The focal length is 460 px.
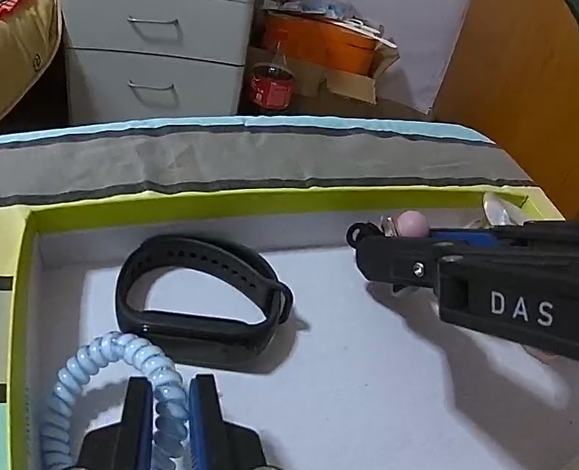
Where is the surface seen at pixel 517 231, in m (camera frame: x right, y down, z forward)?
(0.098, -0.003, 0.178)

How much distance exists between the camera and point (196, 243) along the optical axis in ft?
0.592

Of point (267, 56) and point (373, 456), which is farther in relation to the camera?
point (267, 56)

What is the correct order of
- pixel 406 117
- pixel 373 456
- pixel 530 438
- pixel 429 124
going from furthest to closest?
pixel 406 117 → pixel 429 124 → pixel 530 438 → pixel 373 456

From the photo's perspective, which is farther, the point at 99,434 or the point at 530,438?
the point at 530,438

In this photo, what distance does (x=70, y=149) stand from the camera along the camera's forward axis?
22.8cm

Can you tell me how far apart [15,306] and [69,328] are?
0.109 ft

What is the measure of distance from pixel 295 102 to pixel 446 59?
575mm

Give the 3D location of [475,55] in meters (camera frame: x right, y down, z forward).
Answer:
(0.534, -0.484, 1.120)

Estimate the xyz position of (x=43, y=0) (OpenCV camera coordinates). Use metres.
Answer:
(-0.447, -0.480, 0.722)

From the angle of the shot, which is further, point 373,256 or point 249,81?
point 249,81

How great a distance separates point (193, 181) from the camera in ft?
0.768

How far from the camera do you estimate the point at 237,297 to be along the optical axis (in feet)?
0.605

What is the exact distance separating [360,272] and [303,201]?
0.129ft

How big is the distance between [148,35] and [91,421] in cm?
85.7

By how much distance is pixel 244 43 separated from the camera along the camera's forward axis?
2.794 feet

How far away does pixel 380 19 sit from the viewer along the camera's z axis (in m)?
1.237

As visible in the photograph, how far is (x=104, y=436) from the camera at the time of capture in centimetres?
8.5

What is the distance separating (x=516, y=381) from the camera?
19.6cm

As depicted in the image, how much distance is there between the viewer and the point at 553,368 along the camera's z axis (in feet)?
0.687

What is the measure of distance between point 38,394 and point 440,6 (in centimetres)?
141.8

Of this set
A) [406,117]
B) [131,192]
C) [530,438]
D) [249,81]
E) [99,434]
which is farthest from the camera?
[406,117]

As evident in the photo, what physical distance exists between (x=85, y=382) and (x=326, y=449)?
86 millimetres
